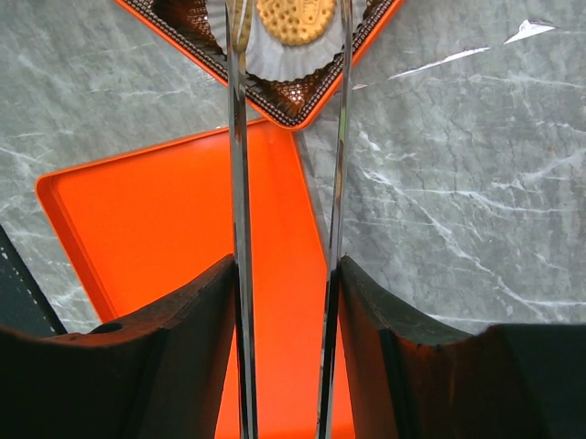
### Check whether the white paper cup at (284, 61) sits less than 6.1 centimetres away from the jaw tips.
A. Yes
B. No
B.

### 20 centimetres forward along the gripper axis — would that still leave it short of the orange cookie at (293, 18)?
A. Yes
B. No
B.

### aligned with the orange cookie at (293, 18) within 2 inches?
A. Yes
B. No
A.

